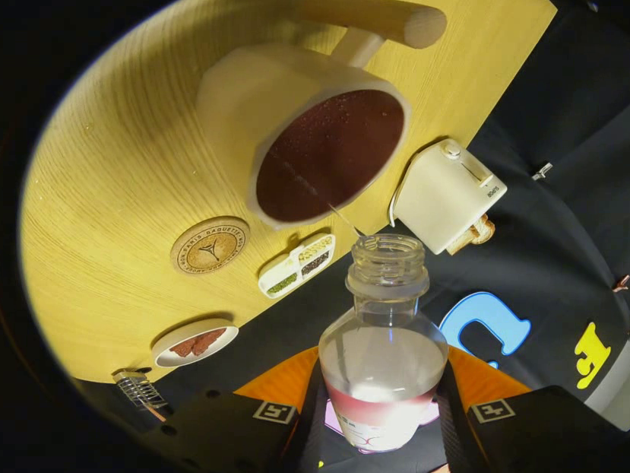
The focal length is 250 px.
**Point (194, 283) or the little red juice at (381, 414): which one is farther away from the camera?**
Point (194, 283).

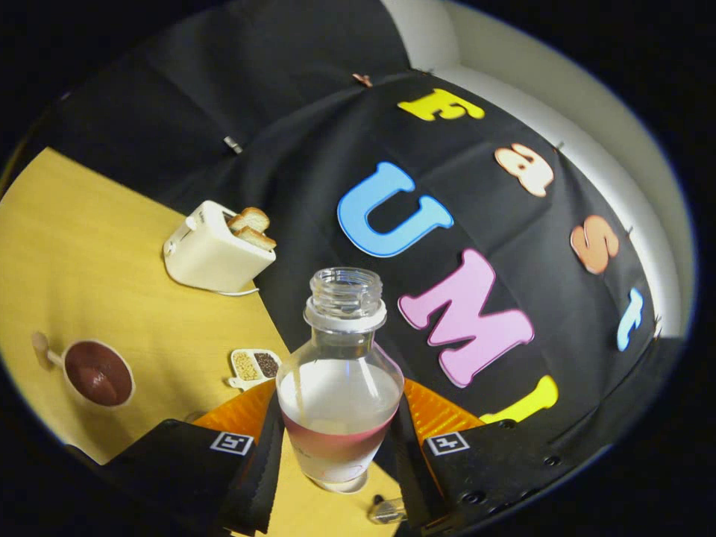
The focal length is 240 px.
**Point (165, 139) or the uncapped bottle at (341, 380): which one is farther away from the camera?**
Point (165, 139).

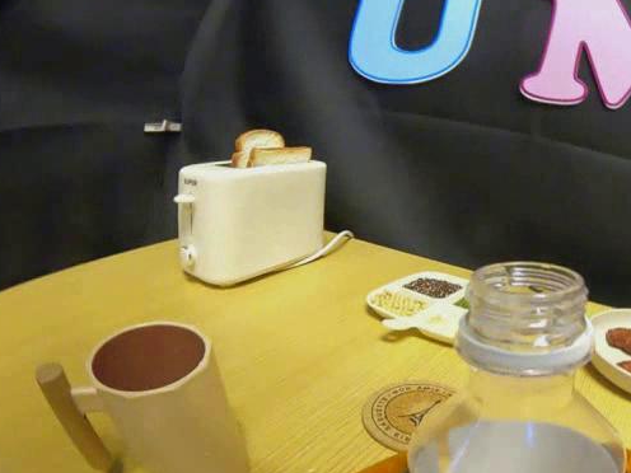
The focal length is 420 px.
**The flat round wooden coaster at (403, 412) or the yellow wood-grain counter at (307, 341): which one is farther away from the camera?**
The yellow wood-grain counter.

